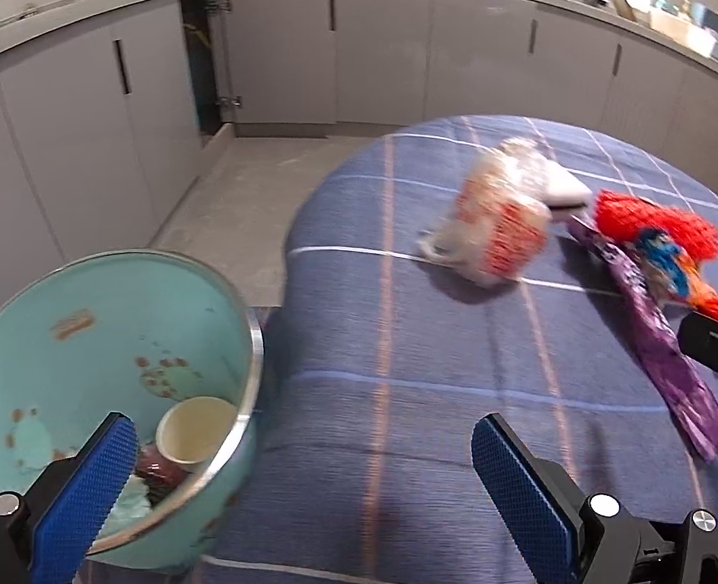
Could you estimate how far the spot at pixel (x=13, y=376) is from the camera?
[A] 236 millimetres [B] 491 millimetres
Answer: [A] 236 millimetres
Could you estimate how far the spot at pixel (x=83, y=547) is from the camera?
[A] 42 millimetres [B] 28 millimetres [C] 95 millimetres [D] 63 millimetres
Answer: [D] 63 millimetres
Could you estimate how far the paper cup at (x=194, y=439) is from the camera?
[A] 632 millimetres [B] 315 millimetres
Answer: [B] 315 millimetres
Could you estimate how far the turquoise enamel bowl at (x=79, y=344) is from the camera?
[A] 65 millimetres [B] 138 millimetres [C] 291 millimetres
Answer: [C] 291 millimetres
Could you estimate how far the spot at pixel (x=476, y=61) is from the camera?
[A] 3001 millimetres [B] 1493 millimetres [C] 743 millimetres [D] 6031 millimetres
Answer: [B] 1493 millimetres
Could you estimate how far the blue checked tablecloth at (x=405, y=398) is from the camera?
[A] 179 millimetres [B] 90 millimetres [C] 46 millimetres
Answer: [A] 179 millimetres
